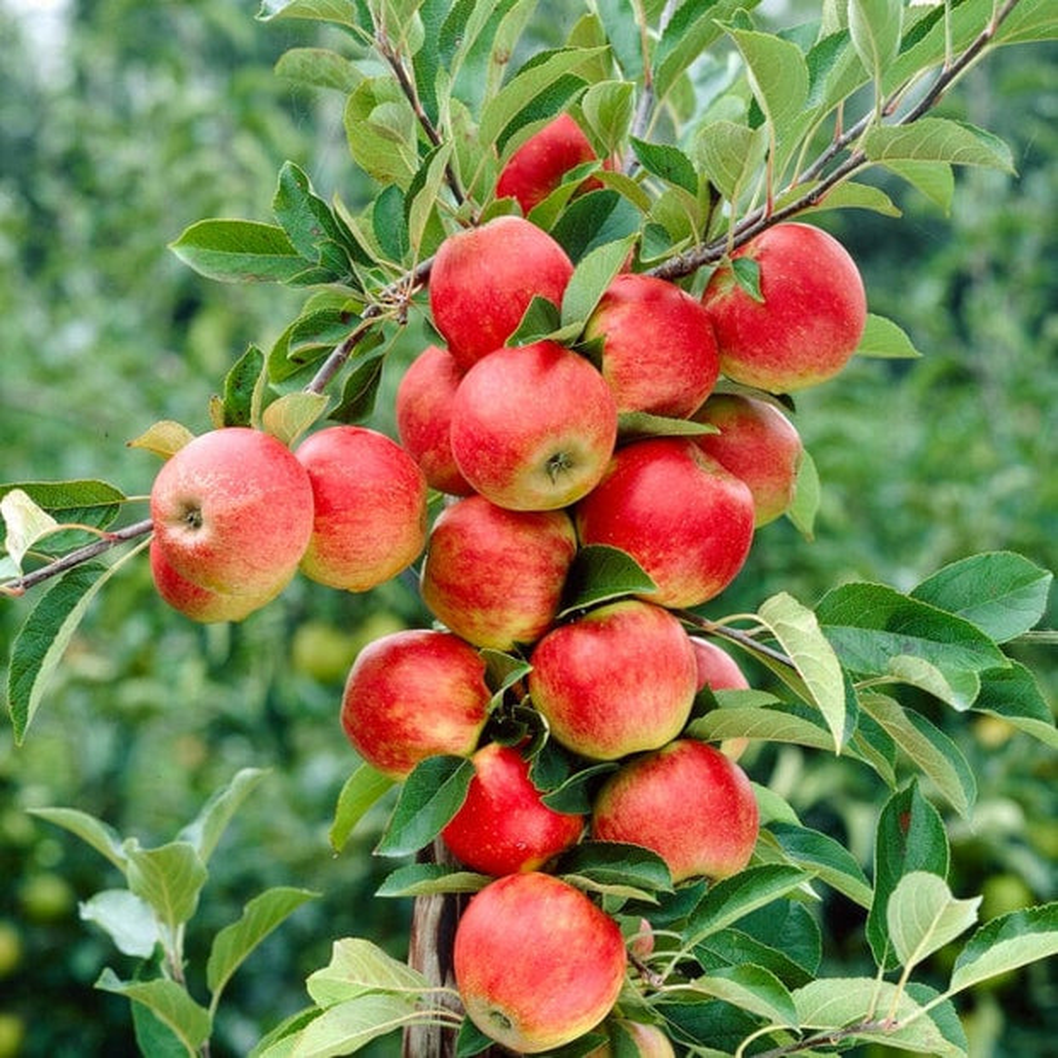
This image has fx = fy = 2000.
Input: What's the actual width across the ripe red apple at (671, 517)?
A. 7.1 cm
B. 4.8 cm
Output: A
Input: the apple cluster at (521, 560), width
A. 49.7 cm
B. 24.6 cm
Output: B
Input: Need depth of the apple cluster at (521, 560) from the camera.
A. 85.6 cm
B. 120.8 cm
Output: A
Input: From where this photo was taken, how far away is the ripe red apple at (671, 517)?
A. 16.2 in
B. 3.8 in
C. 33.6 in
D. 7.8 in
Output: C
